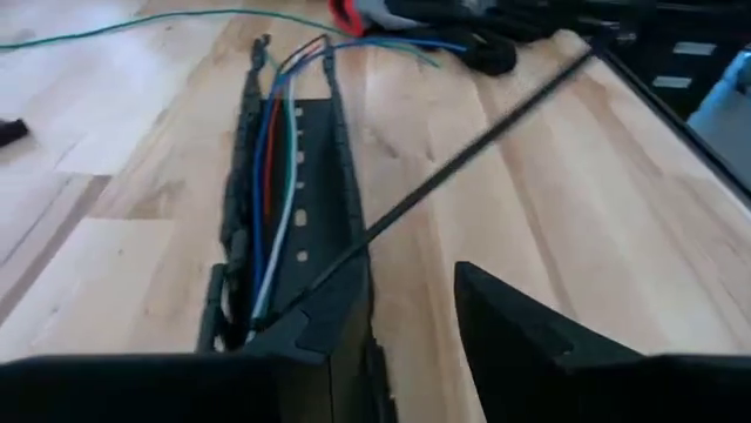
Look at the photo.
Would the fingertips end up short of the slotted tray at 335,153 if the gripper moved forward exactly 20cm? no
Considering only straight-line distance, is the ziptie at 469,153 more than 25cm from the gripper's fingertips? no
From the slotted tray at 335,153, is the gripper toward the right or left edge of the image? right
